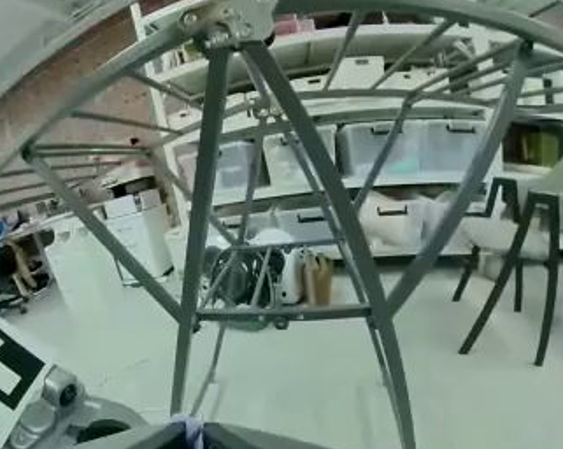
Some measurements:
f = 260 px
Which sits in front relative to the camera, the spot at x=171, y=146 or the spot at x=46, y=100? Tell me briefly.
The spot at x=171, y=146, by the look of it.

Depth reading at the spot at x=156, y=362? Tell me briefly.
About 99 centimeters from the camera.

Measured from the camera, is the spot at x=2, y=130 farther than the spot at x=69, y=381?
Yes.

Measure the spot at x=171, y=146 to the spot at x=46, y=100, straight line. Tell me briefly.
About 201 centimeters.

what depth is the spot at x=55, y=263 at
Tell me briefly.
The camera is 156 centimeters from the spot at x=55, y=263.

Depth to the spot at x=60, y=244, please. Tell me briefly.
Somewhere near 162 centimeters.

